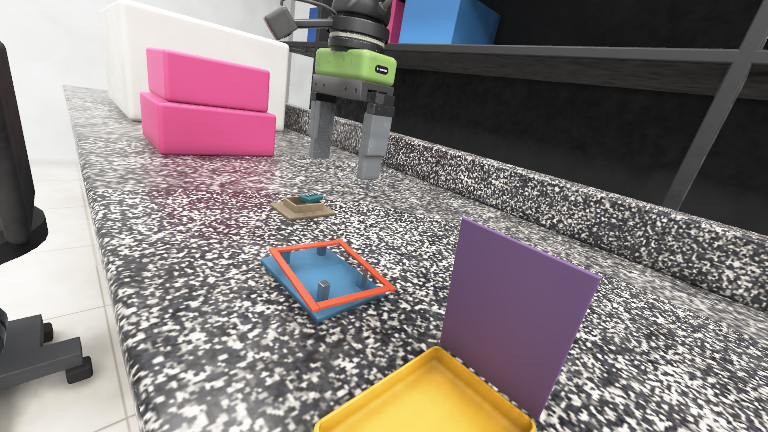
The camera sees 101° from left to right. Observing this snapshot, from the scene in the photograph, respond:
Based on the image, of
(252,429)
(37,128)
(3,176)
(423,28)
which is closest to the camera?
(252,429)

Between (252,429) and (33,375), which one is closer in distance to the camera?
(252,429)

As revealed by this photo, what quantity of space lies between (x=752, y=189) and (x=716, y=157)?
128mm

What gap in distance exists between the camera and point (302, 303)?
1.141ft

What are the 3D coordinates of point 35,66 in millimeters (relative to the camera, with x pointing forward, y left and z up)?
(2442, 2672, 1146)

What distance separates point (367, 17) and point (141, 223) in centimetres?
42.1

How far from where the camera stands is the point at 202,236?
0.459 metres

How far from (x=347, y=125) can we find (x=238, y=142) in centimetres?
50.5

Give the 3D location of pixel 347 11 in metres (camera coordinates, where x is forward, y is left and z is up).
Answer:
(0.327, 0.038, 0.210)

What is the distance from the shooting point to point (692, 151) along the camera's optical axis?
0.707 metres

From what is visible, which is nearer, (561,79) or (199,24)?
(199,24)

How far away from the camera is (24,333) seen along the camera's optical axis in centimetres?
101.4

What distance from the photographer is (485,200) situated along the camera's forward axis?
35.63 inches

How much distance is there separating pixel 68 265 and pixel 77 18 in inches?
87.84

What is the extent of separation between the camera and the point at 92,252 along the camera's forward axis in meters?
1.638

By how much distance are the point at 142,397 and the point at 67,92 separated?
1.960 metres

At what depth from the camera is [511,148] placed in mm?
1456

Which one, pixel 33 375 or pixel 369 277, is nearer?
pixel 369 277

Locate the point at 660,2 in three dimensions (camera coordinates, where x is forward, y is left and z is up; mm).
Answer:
(1049, -910, 703)

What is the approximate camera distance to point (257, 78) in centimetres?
89.8

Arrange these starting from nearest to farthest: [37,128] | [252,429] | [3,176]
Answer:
[252,429] < [3,176] < [37,128]

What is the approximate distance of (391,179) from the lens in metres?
1.007

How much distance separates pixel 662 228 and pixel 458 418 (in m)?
0.642
